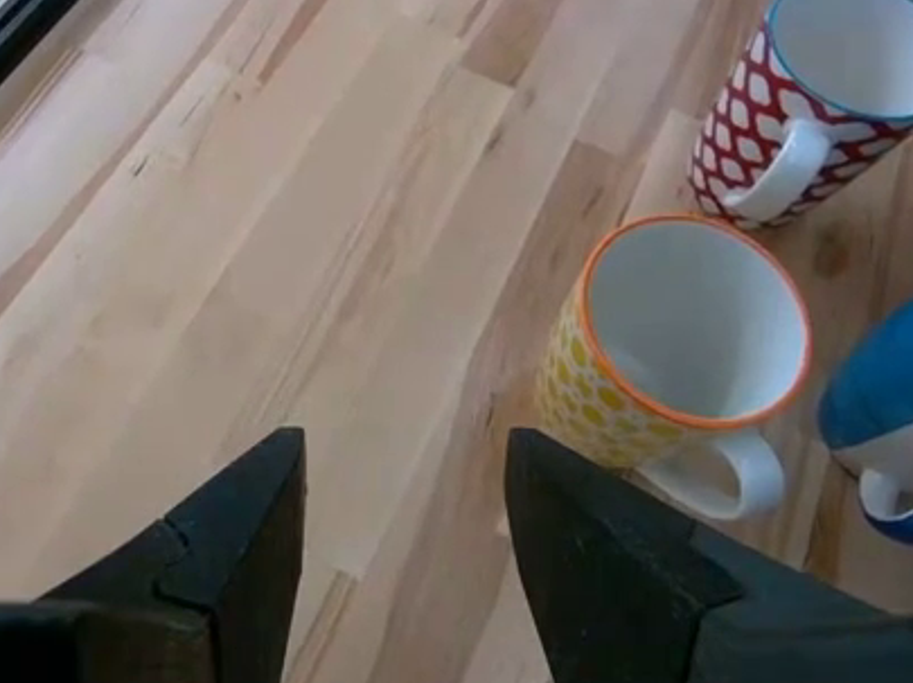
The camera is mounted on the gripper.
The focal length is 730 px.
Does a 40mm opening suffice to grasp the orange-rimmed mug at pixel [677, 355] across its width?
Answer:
nope
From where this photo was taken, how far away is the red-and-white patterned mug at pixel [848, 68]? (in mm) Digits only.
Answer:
336
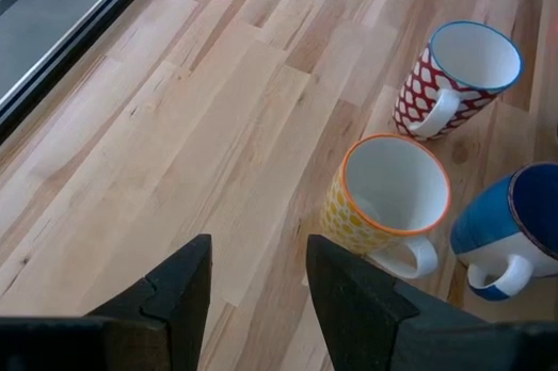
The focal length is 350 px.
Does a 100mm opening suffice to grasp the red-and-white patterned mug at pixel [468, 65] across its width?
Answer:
yep
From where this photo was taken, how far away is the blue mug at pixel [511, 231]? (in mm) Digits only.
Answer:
266
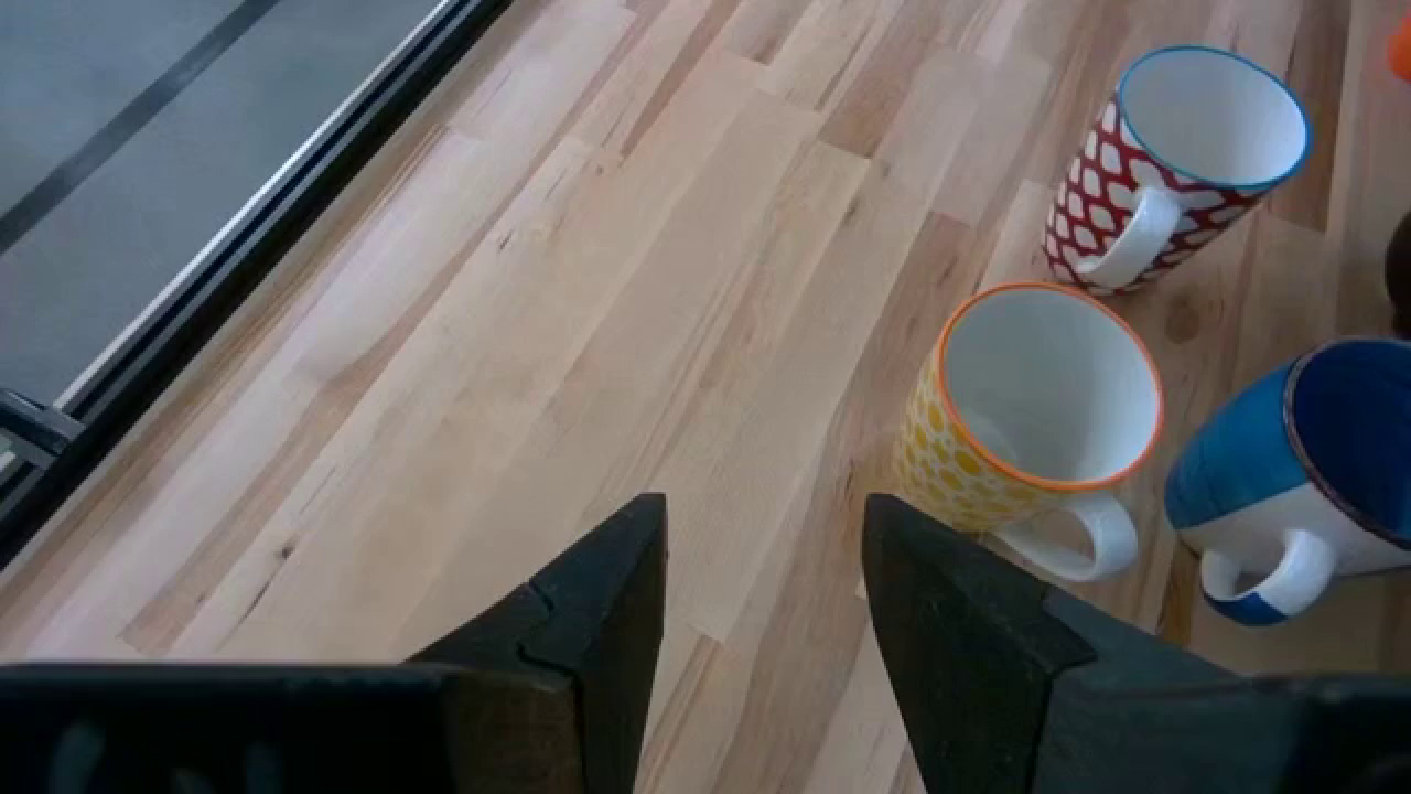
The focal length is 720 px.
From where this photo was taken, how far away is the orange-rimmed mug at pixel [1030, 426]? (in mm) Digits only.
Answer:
338
